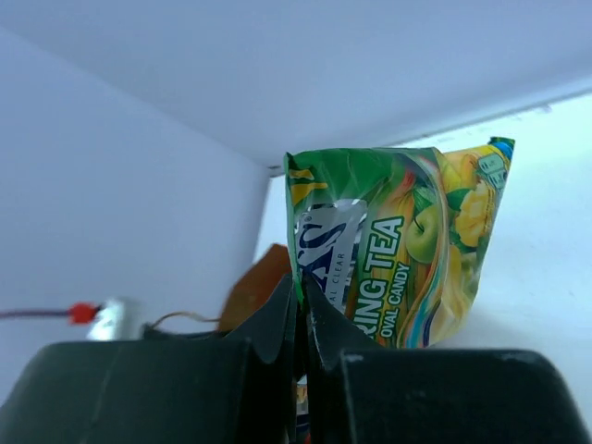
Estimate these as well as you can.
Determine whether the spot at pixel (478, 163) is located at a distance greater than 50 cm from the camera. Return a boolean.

false

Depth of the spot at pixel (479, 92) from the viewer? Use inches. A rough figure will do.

Estimated at 24 in.

